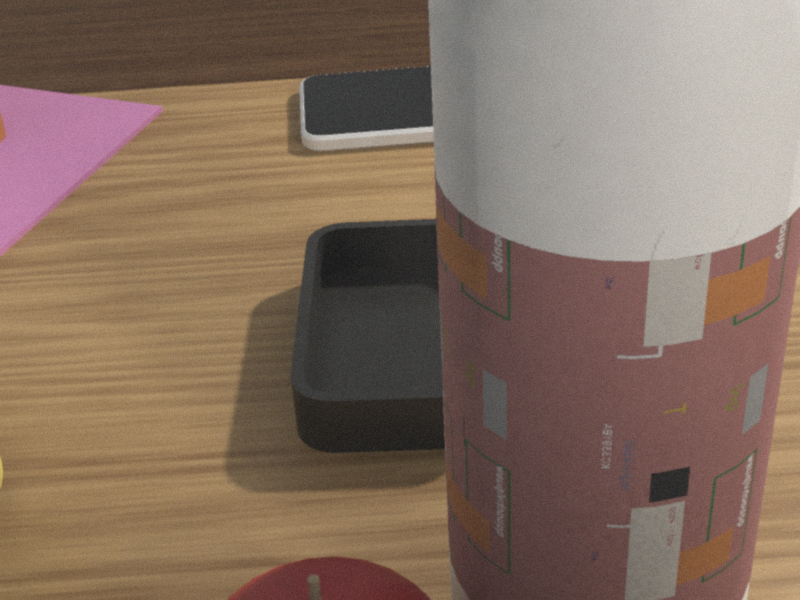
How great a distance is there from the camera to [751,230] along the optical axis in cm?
23.5

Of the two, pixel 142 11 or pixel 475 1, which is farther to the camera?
pixel 142 11

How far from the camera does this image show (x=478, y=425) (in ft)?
0.903

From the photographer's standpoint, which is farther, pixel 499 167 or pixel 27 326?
pixel 27 326

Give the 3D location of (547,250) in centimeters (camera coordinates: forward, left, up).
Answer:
(23.7, -2.7, 0.9)

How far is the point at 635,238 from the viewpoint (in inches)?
9.05

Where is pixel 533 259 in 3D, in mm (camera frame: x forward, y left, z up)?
(239, -25, 8)

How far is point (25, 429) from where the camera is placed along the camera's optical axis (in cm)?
43.7

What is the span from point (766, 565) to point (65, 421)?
0.234m

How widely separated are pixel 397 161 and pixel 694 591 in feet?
1.068

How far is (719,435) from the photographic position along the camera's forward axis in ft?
0.860

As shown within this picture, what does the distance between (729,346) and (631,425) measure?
0.025 metres

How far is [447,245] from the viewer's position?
261 millimetres

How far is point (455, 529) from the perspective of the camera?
308 millimetres

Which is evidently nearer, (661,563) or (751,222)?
(751,222)

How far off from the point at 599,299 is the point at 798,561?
0.171m

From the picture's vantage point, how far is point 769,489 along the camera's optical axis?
0.395 meters
